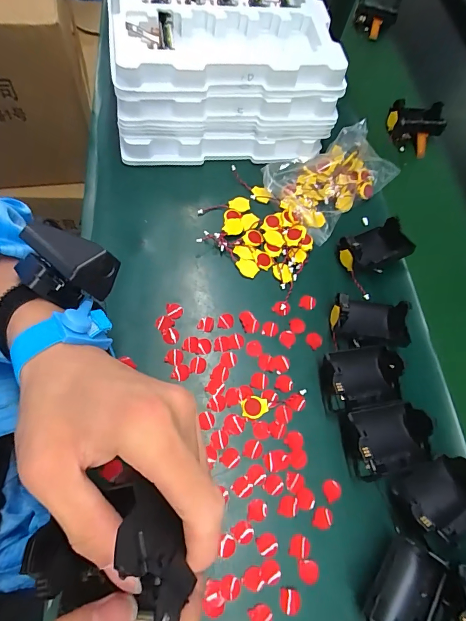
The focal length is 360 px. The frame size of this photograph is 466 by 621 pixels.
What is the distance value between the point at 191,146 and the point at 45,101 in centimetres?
25.3

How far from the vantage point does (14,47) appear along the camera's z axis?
1.434ft

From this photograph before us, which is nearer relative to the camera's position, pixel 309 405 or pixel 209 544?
pixel 209 544

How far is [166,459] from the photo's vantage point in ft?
0.480

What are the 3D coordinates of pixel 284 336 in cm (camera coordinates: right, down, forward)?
(5.2, 2.6, 35.7)

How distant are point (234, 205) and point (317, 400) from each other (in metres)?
0.235

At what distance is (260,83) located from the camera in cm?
37.8

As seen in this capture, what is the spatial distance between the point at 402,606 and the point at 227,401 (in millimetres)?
205

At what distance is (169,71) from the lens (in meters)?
0.356

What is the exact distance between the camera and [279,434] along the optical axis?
32.0cm

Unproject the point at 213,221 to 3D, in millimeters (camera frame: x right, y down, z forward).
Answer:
(-22, -102, 406)

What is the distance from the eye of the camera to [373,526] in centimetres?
29.9

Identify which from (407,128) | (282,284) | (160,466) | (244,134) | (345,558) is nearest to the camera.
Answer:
(160,466)

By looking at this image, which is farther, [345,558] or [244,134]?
[244,134]

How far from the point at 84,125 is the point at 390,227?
473mm

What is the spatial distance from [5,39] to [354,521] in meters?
0.640

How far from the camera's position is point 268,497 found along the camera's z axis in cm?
30.0

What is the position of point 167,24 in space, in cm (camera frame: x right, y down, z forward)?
(-7.3, -31.5, 39.3)

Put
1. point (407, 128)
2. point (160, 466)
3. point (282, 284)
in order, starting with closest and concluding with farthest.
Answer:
point (160, 466), point (282, 284), point (407, 128)

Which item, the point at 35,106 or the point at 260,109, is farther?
the point at 35,106

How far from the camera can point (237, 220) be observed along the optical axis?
401mm

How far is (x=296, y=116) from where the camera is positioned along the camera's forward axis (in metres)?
0.406

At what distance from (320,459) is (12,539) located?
29.9cm
